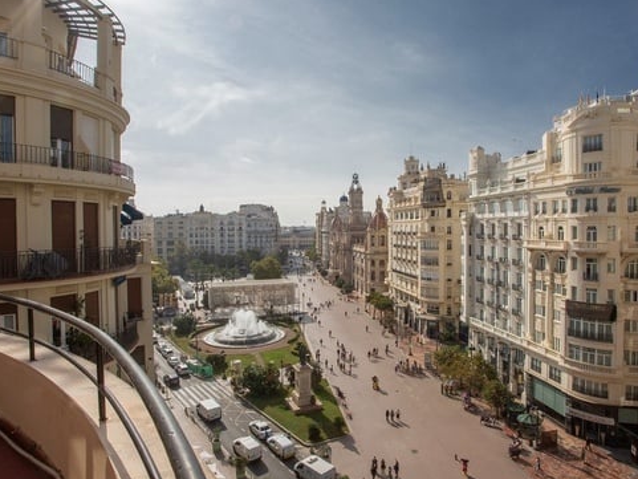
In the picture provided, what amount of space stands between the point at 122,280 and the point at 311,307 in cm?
5723

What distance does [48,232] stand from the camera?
11376mm

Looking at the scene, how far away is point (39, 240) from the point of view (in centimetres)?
1115

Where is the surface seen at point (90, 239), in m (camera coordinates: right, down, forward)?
(-6.81, 0.00, 12.66)

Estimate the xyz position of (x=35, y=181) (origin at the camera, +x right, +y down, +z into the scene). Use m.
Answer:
(-7.18, -1.48, 10.74)

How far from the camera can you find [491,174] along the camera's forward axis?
41.7m

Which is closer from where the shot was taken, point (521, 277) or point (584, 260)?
point (584, 260)

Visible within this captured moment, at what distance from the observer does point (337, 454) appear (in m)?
24.6

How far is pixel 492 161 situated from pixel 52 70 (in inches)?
1560

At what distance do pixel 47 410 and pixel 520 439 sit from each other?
2980 cm

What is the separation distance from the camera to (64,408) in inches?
143

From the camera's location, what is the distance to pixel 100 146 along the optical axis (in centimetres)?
1297

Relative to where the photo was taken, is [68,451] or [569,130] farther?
[569,130]

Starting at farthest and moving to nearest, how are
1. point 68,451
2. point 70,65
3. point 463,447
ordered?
point 463,447
point 70,65
point 68,451

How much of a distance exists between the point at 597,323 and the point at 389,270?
38480 mm

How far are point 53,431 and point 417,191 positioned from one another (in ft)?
181

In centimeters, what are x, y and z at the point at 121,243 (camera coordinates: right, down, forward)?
(-698, 14, 1497)

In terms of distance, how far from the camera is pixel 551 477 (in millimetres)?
22505

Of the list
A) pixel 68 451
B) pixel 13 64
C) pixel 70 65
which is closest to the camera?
pixel 68 451

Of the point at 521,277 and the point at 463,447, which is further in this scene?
the point at 521,277

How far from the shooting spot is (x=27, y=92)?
10911 millimetres

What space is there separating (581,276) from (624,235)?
3.53 metres

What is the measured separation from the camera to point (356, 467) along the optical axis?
23.2 metres
